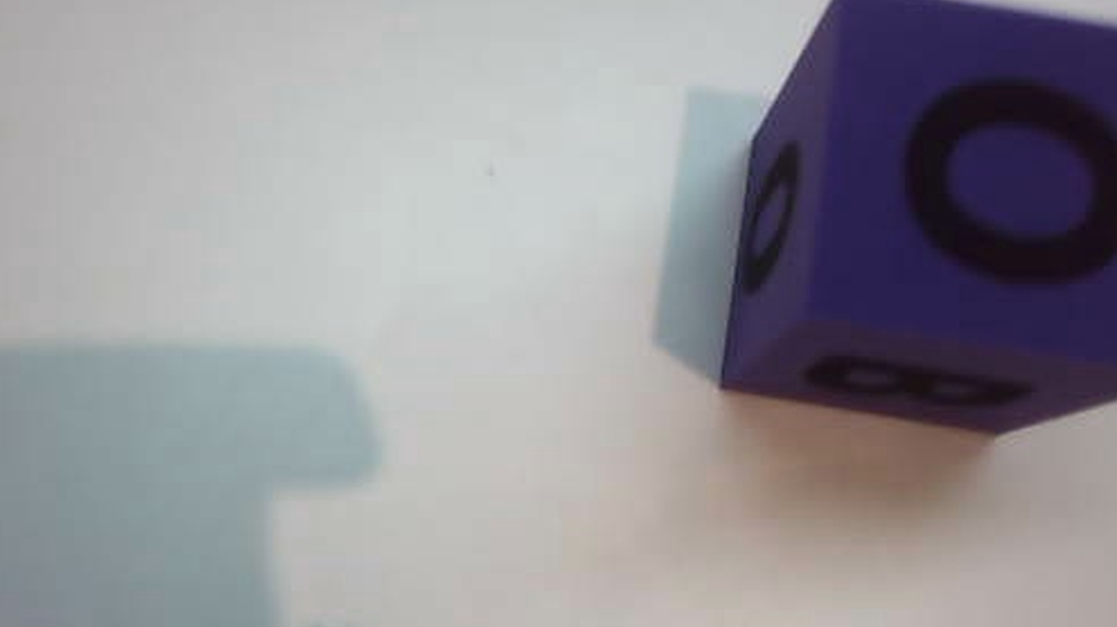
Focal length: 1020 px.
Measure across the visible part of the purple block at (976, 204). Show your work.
Actual size ≈ 6.6 cm
Opposite edges: (942, 423), (1008, 9)
Apparent size = √((1008 - 942)² + (423 - 9)²) = 419 px
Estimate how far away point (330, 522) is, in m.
0.179
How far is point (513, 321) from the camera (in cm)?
18.7
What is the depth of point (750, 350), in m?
0.164
